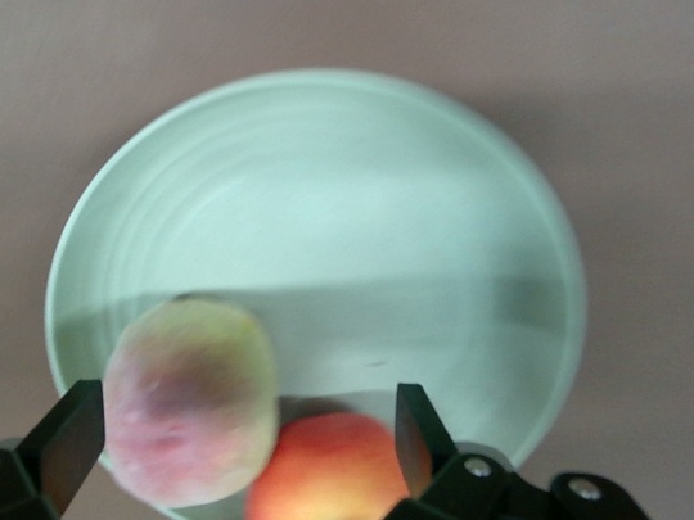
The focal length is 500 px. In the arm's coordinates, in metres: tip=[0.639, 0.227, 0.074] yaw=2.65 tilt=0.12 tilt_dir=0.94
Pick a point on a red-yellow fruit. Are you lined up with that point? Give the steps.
Red-yellow fruit: at (328, 466)
Spot straight below the gripper: (265, 304)
Offset right in the image: about 0.026 m
Offset up in the image: about -0.049 m
Image right, in the arm's axes = (cos(yaw), sin(yaw)) = (cos(2.65), sin(2.65)) = (-0.882, 0.472)
Image up, in the arm's axes = (-sin(yaw), cos(yaw)) = (-0.472, -0.882)
Move = offset right * image right + offset up * image up = 0.026 * (-0.882, 0.472) + (-0.049) * (-0.472, -0.882) = (0.000, 0.055) m
New position = tip + move = (0.639, 0.227) + (0.000, 0.055) = (0.639, 0.282) m
Distance to move = sqrt(0.000^2 + 0.055^2) = 0.055 m
Lined up (within 0.02 m)? 0.055 >= 0.02, so no
